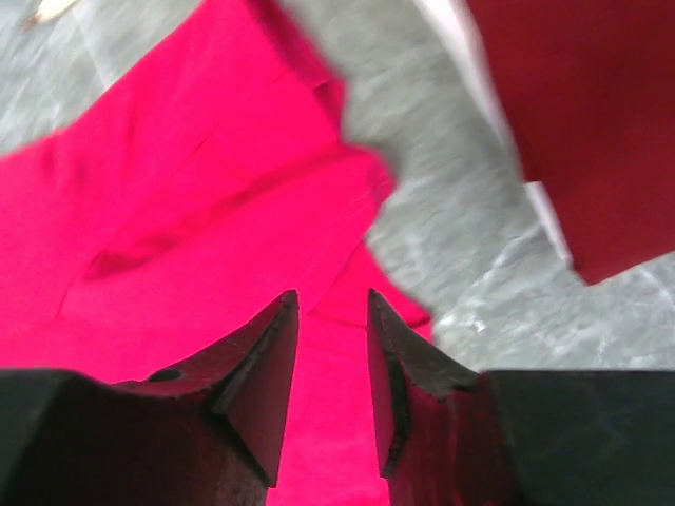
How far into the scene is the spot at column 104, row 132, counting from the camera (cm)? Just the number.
22.7
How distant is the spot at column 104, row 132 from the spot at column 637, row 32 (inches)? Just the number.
10.2
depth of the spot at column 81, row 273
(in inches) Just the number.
10.0
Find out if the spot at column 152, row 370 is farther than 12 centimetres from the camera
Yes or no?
Yes
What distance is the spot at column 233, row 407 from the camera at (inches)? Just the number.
2.7
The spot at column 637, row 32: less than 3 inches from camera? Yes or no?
No
